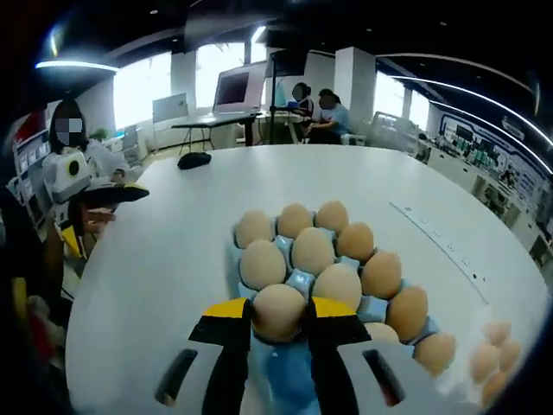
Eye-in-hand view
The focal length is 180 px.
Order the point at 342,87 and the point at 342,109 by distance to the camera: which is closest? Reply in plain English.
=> Looking at the point at 342,87 and the point at 342,109, the camera sits closer to the point at 342,109.
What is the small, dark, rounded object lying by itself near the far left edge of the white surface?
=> It appears to be a black computer mouse.
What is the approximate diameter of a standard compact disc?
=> About 12 centimetres.
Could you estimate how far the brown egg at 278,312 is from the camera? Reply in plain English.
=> From the lens, the brown egg at 278,312 is about 9.5 cm away.
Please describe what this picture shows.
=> A gripper with black and yellow fingers holds an egg over a blue tray of eggs on a white table, in a bright room where people are seated in the background.
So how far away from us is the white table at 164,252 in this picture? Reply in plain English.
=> The estimated depth of the white table at 164,252 from the camera is 20.2 cm.
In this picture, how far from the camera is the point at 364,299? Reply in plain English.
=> The point at 364,299 is at a depth of 12.1 cm.
